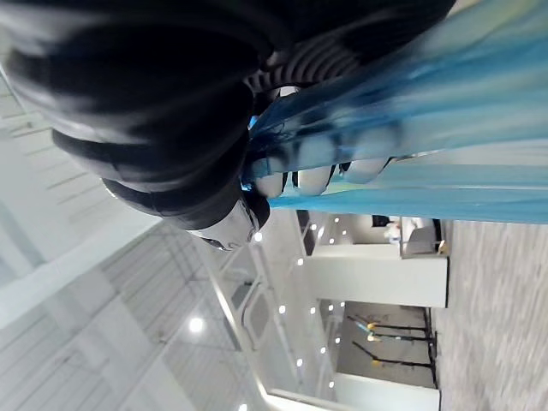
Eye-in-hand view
The surface at column 539, row 294 is at a depth of 130.4 cm.
The surface at column 281, row 39 is at a depth of 5.6 cm.
Measured in 3D, the distance from the surface at column 515, row 117 to the surface at column 539, row 294 is 187.0 cm.
The camera is separated from the surface at column 57, row 108 by 4.4 cm.
Seen from the camera, the surface at column 473, row 162 lies at a depth of 8.1 cm.
Straight-line distance, the surface at column 281, row 39 to the surface at column 57, row 108: 4.6 cm.
The distance from the camera to the surface at column 515, row 117 is 7.5 cm.
The distance between the lens and the surface at column 276, row 101 is 9.2 cm.
